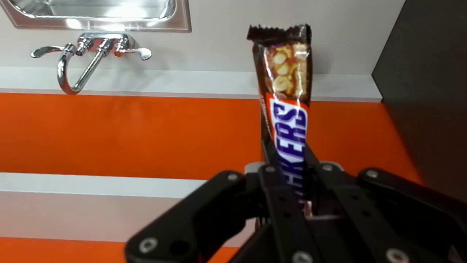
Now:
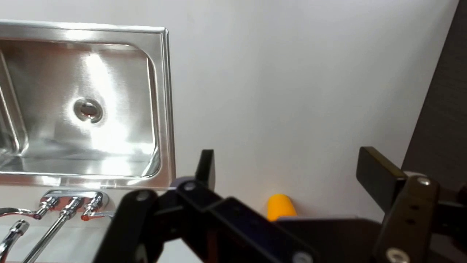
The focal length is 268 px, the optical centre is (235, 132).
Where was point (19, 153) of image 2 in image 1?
[47, 2]
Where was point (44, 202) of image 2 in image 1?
[81, 42]
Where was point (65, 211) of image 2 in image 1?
[100, 49]
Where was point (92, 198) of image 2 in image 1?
[120, 39]
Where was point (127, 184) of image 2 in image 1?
[148, 25]
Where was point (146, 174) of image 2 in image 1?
[164, 16]
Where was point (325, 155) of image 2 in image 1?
out of view
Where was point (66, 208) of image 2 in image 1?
[100, 47]
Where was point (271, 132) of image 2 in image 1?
out of view
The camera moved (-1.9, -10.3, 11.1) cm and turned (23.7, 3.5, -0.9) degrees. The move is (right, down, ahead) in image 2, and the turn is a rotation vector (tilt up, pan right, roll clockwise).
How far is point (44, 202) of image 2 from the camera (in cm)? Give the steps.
Same point in image 1: (81, 42)
Lens distortion: small
Without the rotation = (81, 42) rotated by (-23.7, -3.5, 0.9) degrees = (68, 153)
Disparity in y = 153 − 202 = -49 px
Pixels from centre = 153 − 132 = 21 px
Depth = (focal length × move down − pixels from centre × move ahead) ÷ disparity = (268 × (-10.3) − 21 × 11.1) ÷ (-49) = (-2760.4 − 233.1) ÷ (-49) = -2993.5 ÷ (-49) = 61.1 cm
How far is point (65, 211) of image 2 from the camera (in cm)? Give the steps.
Same point in image 1: (100, 49)
Lens distortion: small
Without the rotation = (100, 49) rotated by (-23.7, -3.5, 0.9) degrees = (85, 160)
Disparity in y = 160 − 211 = -51 px
Pixels from centre = 160 − 132 = 28 px
Depth = (focal length × move down − pixels from centre × move ahead) ÷ disparity = (268 × (-10.3) − 28 × 11.1) ÷ (-51) = (-2760.4 − 310.8) ÷ (-51) = -3071.2 ÷ (-51) = 60.2 cm
